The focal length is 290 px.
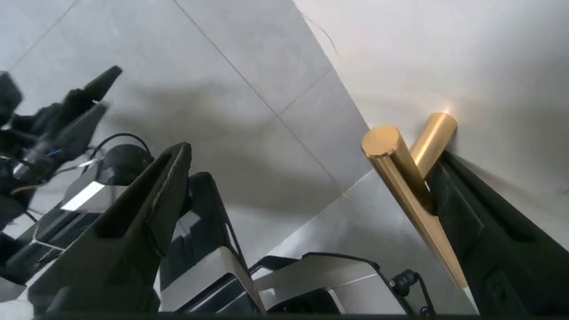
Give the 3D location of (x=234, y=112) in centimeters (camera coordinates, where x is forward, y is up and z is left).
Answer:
(63.5, 10.3, 10.6)

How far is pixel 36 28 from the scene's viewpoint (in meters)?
0.452

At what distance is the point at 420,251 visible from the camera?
0.719 m

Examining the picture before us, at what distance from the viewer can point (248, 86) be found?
0.593 meters

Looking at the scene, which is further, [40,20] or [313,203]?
[313,203]

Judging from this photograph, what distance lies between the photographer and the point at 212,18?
492mm

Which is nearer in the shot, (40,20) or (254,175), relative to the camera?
(40,20)

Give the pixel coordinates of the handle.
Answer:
(409, 192)

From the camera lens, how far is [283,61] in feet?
1.865

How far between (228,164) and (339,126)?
0.291 metres

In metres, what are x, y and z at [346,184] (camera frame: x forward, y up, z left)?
(0.859, -0.074, -0.188)

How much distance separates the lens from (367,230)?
2.705 feet

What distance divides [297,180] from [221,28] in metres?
0.449

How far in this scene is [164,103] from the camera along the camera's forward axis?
0.582m

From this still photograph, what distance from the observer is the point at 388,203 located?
831mm

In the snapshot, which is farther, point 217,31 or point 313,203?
point 313,203

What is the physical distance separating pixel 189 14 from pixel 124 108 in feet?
0.747

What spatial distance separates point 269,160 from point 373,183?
13.60 inches
